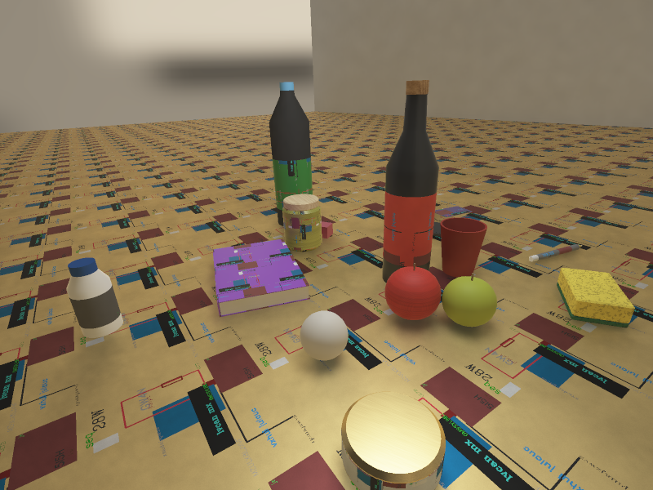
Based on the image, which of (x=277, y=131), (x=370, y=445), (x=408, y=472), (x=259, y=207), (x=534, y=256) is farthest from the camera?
(x=259, y=207)

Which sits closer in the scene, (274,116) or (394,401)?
(394,401)

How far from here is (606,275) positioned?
0.52 meters

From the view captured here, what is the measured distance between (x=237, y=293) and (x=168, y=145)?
2.08 meters

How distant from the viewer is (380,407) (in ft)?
1.03

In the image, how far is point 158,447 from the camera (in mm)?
323

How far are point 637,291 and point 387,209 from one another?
39.7 centimetres

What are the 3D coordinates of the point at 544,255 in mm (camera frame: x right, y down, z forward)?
(392, 18, 639)

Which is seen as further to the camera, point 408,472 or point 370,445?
point 370,445

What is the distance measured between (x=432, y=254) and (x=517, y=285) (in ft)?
0.52

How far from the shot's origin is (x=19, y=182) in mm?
1393

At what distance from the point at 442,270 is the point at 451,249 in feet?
0.18

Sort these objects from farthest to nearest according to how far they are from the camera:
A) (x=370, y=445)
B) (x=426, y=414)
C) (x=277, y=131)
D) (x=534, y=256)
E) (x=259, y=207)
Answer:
1. (x=259, y=207)
2. (x=277, y=131)
3. (x=534, y=256)
4. (x=426, y=414)
5. (x=370, y=445)

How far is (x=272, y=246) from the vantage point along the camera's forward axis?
677 millimetres

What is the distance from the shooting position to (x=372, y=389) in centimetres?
37.7

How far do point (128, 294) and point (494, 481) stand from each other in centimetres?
55.2

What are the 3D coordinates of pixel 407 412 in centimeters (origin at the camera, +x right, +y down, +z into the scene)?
(7.0, 14.5, 30.8)

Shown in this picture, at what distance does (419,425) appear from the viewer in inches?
11.66

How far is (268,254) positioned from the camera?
25.33 inches

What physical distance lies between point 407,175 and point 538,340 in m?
0.27

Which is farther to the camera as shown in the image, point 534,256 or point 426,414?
point 534,256

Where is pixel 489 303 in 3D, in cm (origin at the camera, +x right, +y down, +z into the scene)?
(20.1, 7.2, 44.0)

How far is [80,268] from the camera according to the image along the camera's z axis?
0.45 meters
